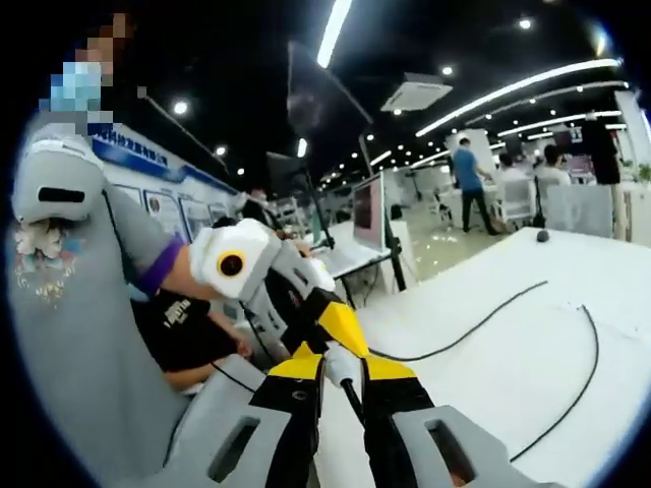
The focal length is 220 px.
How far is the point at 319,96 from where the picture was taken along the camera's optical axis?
50.6cm

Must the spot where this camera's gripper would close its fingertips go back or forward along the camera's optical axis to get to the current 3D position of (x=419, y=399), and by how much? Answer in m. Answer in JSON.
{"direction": "back", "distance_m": 0.064}

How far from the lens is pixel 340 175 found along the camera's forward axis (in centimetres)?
486.1

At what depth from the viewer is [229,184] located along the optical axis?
4.104 metres

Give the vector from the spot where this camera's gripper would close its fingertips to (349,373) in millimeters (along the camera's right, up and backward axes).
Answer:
(5, -18, -2)

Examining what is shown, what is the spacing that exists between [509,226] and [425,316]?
2.748 m

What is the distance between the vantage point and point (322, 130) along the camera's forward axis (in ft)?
2.195

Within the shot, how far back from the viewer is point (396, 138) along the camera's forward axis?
4948 millimetres

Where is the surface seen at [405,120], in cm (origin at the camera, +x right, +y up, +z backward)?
(159.2, 303.1, -404.9)

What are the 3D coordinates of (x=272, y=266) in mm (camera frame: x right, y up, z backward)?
(-64, -14, -214)

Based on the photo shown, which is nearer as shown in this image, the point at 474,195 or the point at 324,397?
the point at 324,397

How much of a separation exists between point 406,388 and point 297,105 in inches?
33.67

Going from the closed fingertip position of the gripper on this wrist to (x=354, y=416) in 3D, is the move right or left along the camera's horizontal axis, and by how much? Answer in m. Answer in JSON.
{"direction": "right", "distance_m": 0.028}

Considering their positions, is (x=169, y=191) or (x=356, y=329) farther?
(x=169, y=191)

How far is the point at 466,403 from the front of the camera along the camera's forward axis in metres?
0.226

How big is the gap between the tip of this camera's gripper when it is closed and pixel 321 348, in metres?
0.042

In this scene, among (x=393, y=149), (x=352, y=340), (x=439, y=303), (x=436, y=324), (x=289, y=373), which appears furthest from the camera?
(x=393, y=149)

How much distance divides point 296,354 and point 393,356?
313 mm

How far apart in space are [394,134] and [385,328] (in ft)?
18.130

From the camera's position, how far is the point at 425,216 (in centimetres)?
490.0

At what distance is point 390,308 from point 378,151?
545.6 cm

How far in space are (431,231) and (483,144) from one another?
9.870 ft

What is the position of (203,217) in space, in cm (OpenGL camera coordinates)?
(-190.6, 53.1, -268.6)

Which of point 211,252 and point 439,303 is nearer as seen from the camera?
point 211,252

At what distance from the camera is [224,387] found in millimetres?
247

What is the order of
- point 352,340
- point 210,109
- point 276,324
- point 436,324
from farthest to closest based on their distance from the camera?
point 210,109 > point 436,324 > point 276,324 > point 352,340

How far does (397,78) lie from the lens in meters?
2.099
